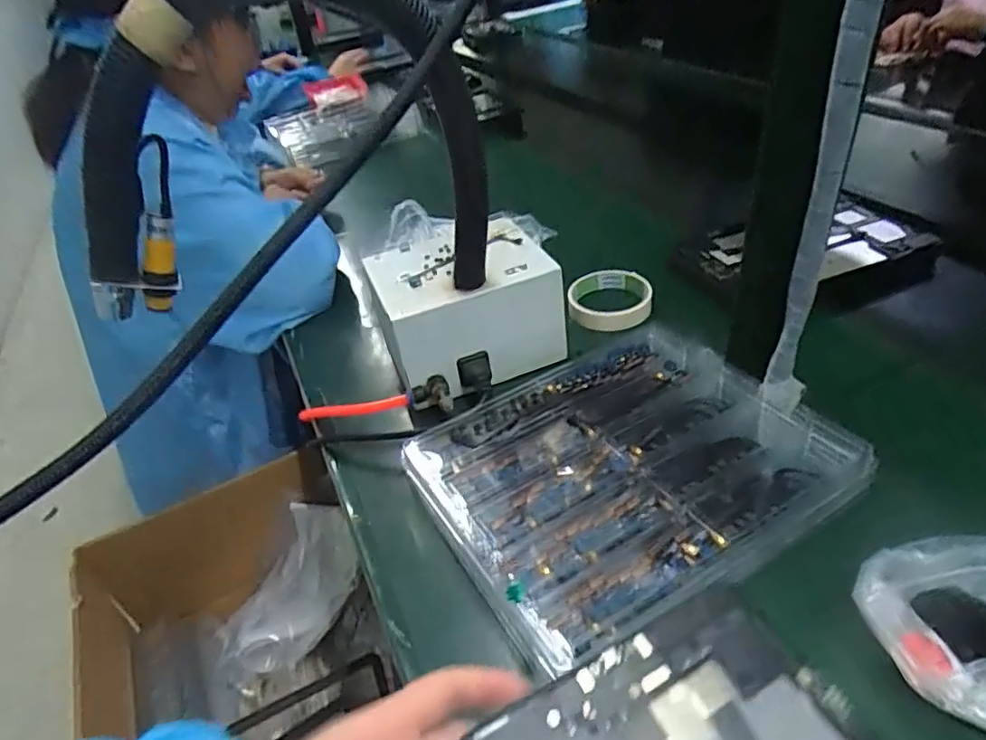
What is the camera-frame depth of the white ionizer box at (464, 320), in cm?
58.1
